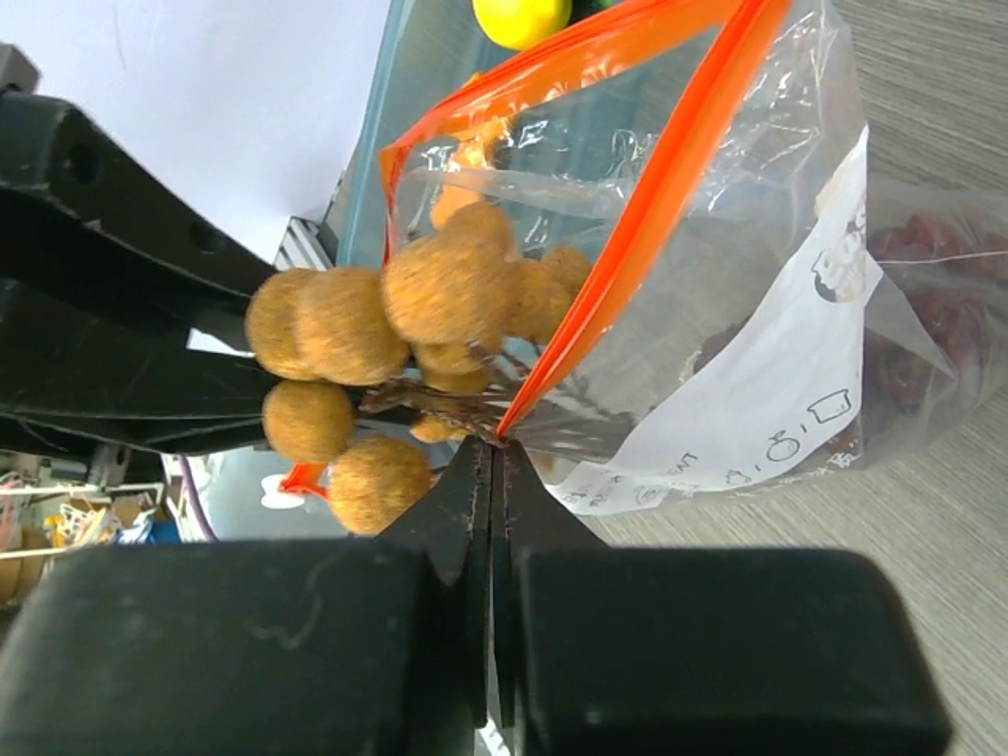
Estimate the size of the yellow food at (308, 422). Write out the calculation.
Actual size ≈ 2.2 cm
Opposite edges: (263, 422), (353, 422)
Apparent size = 353 − 263 = 90 px
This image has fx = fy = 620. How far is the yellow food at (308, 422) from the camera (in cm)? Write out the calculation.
Distance = focal length × actual size / apparent size = 620 × 2.2 / 90 = 15.2 cm
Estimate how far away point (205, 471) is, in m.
0.940
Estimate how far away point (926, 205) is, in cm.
28.6
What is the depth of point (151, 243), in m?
0.138
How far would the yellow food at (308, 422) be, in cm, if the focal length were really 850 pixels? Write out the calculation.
Distance = focal length × actual size / apparent size = 850 × 2.2 / 90 = 20.8 cm
